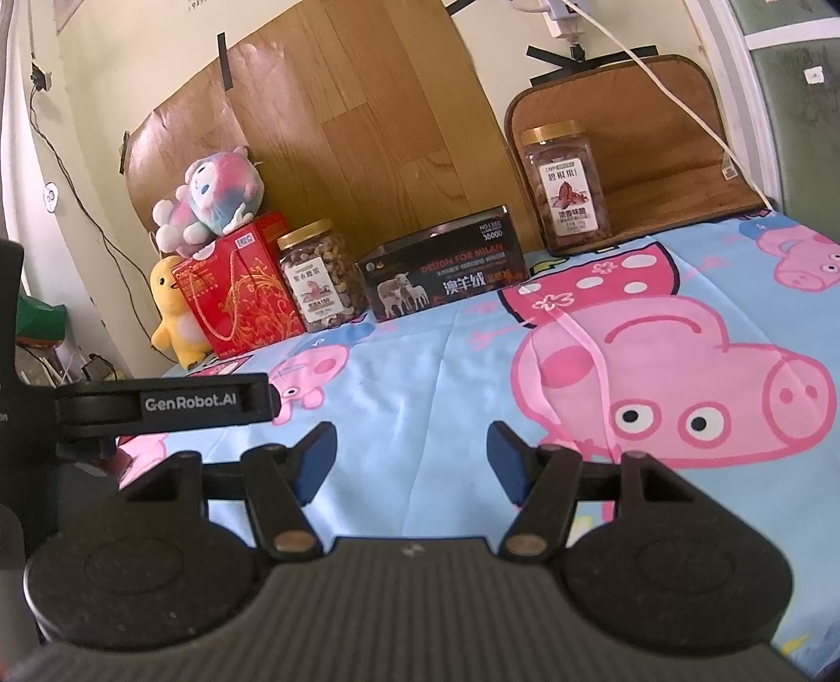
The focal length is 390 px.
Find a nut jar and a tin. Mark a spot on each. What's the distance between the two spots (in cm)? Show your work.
Nut jar: at (321, 281), depth ≈ 53.5 cm
Tin: at (447, 278), depth ≈ 45.2 cm
Offset across the image ≈ 16.9 cm
Depth offset = 53.5 - 45.2 = 8.3 cm
Straight-line distance = √(offset across the image² + depth offset²) = √(16.9² + 8.3²) = 18.8 cm
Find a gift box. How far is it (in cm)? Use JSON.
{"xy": [239, 294], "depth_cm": 57.5}
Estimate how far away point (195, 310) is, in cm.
60.4
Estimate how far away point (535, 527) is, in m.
0.060
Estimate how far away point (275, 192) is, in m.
0.628
